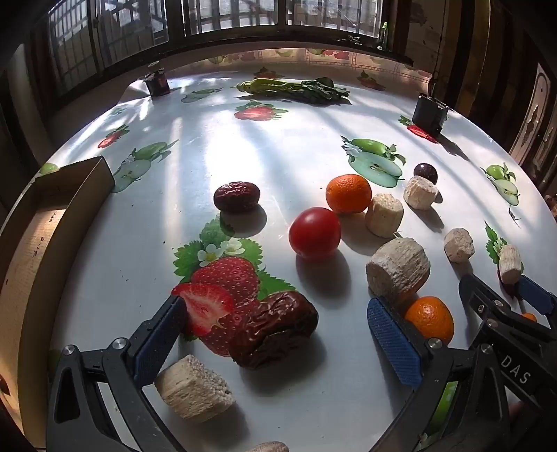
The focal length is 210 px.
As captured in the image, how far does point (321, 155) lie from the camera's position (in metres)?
0.195

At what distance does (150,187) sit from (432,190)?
25.0 centimetres

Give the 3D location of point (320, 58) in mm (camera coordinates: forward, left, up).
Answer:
(404, -110, 450)

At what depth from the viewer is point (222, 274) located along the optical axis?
0.403 ft

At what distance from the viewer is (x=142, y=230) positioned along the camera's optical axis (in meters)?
0.142

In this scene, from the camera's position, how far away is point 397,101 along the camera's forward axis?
0.358 metres

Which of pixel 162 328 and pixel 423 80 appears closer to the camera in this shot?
pixel 162 328

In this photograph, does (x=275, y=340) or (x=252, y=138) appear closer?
(x=275, y=340)

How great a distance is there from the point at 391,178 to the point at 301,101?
211 mm

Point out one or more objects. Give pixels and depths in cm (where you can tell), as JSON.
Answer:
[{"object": "small orange", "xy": [430, 318], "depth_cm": 8.1}, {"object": "cardboard box", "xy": [52, 223]}, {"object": "beige cut chunk", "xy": [193, 388], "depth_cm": 6.2}, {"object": "red tomato", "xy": [315, 233], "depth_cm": 11.2}, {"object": "dark jar", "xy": [158, 82], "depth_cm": 38.6}, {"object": "wrinkled red date", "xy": [279, 327], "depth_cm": 8.2}]

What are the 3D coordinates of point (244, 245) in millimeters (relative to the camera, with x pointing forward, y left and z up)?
(135, 21, -7)

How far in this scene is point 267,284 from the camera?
12.0cm

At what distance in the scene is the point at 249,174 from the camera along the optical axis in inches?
6.95

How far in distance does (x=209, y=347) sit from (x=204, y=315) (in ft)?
0.062

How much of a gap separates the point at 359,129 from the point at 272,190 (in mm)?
166

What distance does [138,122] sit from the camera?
287 millimetres

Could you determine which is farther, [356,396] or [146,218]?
[146,218]

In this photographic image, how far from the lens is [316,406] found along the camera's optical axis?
78 mm
